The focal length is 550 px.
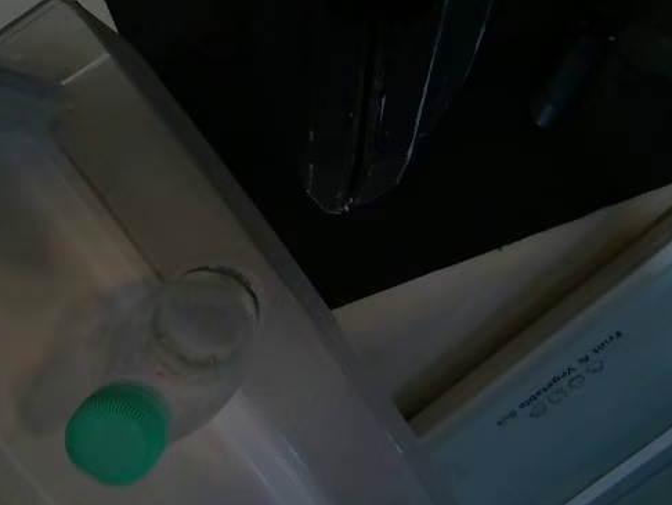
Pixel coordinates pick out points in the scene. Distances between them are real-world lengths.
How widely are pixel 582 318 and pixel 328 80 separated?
2.041ft

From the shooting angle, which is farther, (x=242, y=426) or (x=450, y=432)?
(x=450, y=432)

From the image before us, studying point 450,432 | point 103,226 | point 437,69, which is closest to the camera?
point 437,69

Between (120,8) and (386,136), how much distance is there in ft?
2.21

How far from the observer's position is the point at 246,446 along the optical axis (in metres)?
0.35

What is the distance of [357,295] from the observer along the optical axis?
2.269 ft

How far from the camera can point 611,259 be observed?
67.5 centimetres

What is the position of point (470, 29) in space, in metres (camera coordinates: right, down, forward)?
(0.016, -0.026, 0.067)

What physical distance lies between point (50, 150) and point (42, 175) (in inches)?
0.62

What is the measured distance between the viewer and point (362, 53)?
68 millimetres

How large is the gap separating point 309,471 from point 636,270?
0.45 meters

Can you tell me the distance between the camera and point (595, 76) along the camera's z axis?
653 millimetres

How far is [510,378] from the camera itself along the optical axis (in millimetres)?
630

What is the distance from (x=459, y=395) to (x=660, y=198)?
331 millimetres

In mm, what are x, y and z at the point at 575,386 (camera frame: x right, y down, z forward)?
(238, 134, 558)

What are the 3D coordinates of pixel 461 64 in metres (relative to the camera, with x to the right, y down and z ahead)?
(0.016, -0.024, 0.071)

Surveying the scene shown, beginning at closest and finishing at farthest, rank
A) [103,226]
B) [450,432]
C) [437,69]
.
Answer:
[437,69] → [103,226] → [450,432]

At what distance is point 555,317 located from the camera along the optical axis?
659mm

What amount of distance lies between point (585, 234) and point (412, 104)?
676mm

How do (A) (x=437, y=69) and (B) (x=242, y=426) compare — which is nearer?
(A) (x=437, y=69)

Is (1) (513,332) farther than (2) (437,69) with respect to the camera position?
Yes

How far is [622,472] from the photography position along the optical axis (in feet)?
1.44

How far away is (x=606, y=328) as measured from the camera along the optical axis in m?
0.60
